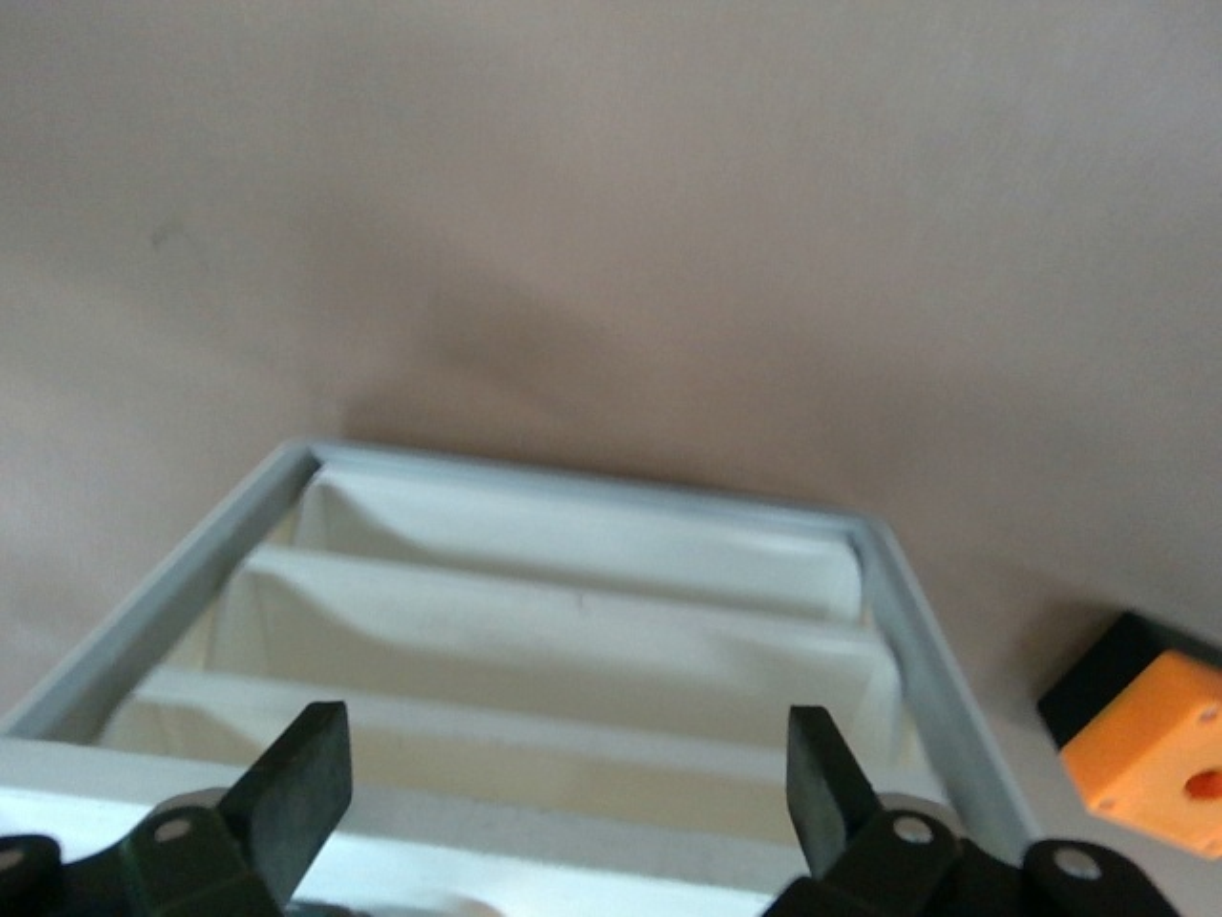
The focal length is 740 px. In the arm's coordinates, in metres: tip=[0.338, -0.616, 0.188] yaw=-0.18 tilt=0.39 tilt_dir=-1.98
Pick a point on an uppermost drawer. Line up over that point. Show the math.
Uppermost drawer: pixel (575, 866)
Going straight down, the gripper lands at: (634, 407)
Gap right in the picture ≈ 0.003 m
Gap up in the picture ≈ -0.021 m
Picture right, in the arm's axes = (cos(yaw), sin(yaw)) = (cos(-0.18), sin(-0.18)) = (0.984, -0.179)
Picture up, in the arm's axes = (-sin(yaw), cos(yaw)) = (0.179, 0.984)
Move = gap right · picture right + gap up · picture up = 0.003 · (0.984, -0.179) + (-0.021) · (0.179, 0.984) = (-0.001, -0.021) m
Goal = tip + move = (0.338, -0.616) + (-0.001, -0.021) = (0.337, -0.637) m
Length of the move = √((-0.001)² + (-0.021)²) = 0.021 m
Lined up already (within 0.02 m)? 0.021 ≥ 0.02, so no
